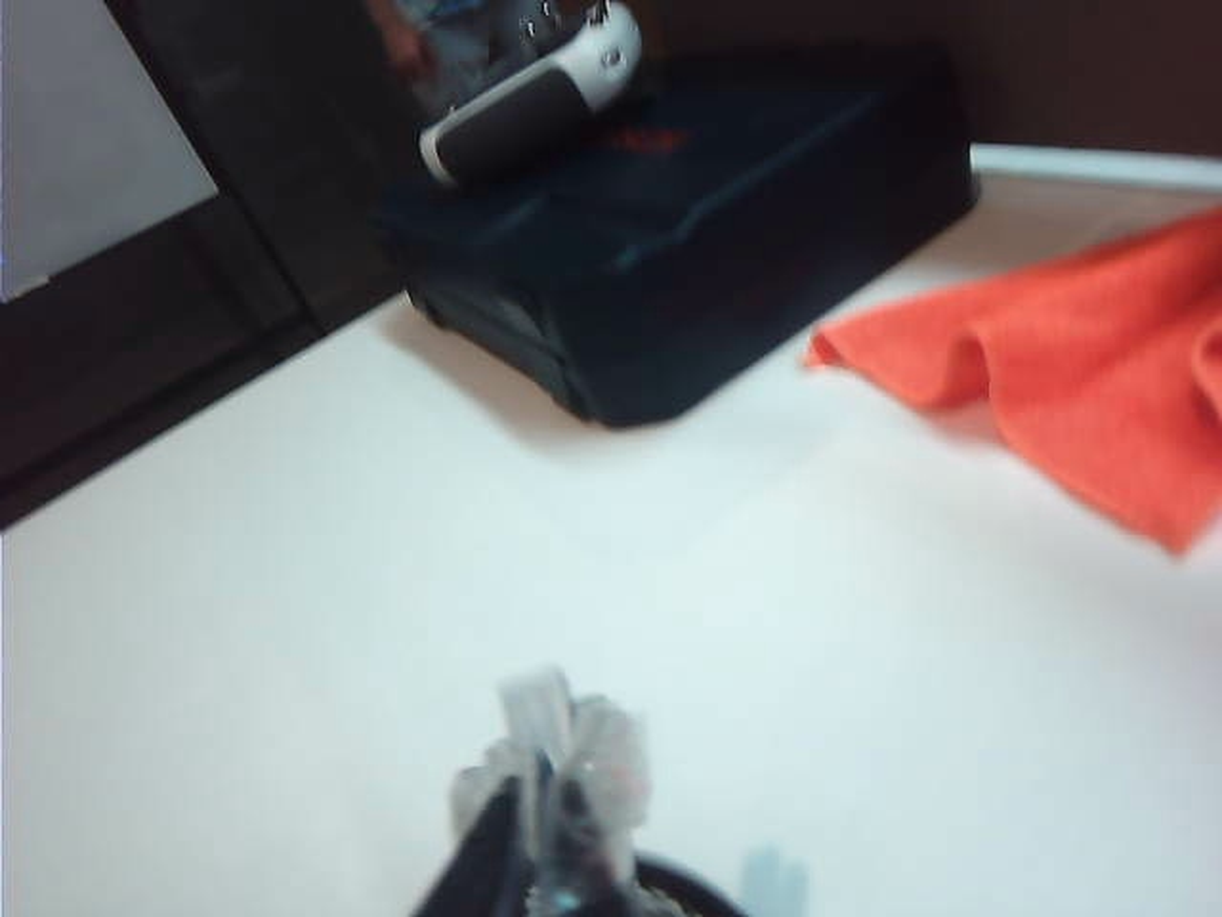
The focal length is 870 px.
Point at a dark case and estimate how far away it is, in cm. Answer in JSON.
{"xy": [694, 230], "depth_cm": 41.3}
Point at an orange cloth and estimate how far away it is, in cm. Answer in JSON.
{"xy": [1093, 348], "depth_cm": 34.3}
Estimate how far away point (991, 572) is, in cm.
30.1
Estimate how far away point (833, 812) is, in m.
0.256
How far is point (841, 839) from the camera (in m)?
0.249
